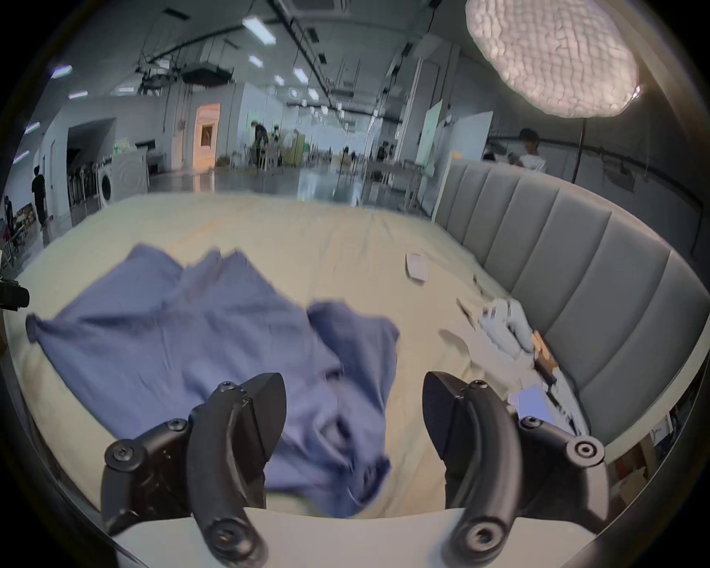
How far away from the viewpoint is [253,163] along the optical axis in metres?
5.13

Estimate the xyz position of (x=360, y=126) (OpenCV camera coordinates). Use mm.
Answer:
(174, -5025, 5470)

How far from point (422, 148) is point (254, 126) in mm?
5257

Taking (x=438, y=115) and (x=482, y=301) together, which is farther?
(x=438, y=115)

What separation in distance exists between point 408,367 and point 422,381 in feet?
0.10

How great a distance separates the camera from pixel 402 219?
3.069 ft

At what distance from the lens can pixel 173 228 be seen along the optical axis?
1.612ft

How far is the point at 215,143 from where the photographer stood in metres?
4.81

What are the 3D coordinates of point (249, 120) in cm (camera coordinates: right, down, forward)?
(-334.6, -519.7, 476.7)

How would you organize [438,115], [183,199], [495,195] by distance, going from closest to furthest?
[495,195], [183,199], [438,115]

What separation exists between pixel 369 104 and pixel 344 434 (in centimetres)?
764.0

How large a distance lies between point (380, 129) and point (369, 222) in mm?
6698

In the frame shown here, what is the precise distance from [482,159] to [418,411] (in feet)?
9.00

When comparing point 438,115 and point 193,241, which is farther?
point 438,115

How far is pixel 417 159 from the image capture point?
370.0cm

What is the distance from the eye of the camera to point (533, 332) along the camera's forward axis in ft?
1.28

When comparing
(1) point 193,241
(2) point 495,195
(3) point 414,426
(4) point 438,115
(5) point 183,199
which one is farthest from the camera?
(4) point 438,115

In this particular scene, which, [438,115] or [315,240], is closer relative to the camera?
[315,240]

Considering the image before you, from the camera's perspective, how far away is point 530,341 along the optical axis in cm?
33.7

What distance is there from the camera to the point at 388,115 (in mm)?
5248

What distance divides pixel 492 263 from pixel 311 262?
0.55 m

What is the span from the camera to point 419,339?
1.097 feet

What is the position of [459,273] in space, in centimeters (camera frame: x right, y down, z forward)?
(30.3, -3.2, 56.7)
